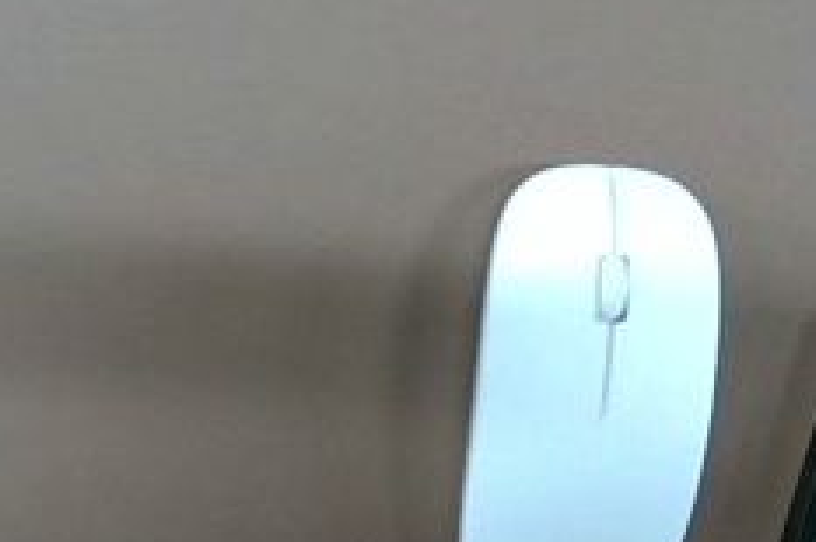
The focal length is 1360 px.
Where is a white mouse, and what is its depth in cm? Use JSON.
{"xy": [600, 323], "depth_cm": 31.7}
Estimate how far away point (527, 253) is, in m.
0.32
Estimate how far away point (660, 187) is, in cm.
31.7
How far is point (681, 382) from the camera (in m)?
0.32
